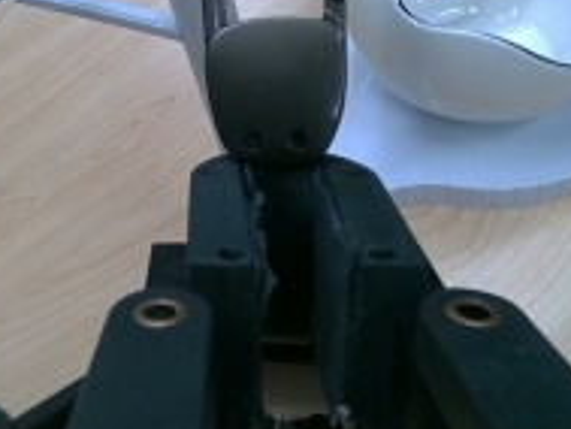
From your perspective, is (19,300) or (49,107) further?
(49,107)

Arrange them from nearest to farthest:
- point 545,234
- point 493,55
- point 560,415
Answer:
point 560,415
point 493,55
point 545,234

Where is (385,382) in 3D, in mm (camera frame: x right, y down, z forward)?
(12, 21, 85)

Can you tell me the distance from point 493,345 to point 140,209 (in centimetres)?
28.6

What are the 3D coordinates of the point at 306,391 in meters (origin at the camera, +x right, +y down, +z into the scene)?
(0.003, 0.027, 0.102)

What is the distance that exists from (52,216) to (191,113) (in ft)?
0.32

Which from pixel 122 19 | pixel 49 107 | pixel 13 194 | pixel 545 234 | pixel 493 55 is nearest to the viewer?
pixel 122 19

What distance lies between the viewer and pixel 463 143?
0.32m

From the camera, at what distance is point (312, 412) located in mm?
103

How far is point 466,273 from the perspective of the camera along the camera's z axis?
0.30m

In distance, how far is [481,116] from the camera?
289mm

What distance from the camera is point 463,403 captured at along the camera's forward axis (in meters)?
0.07

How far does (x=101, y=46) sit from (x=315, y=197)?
0.35 metres

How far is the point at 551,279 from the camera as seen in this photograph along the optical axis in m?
0.29

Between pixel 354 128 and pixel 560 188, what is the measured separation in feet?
0.32

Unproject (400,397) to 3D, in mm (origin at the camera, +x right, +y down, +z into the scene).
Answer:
(14, 23, 85)

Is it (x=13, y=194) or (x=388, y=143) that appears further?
(x=13, y=194)

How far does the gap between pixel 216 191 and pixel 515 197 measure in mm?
238

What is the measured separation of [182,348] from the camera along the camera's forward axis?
0.219 ft

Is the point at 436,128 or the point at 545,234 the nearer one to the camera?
the point at 545,234

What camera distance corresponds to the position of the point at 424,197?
31.7 centimetres

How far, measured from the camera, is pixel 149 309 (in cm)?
7.4

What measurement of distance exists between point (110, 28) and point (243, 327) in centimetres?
38.7
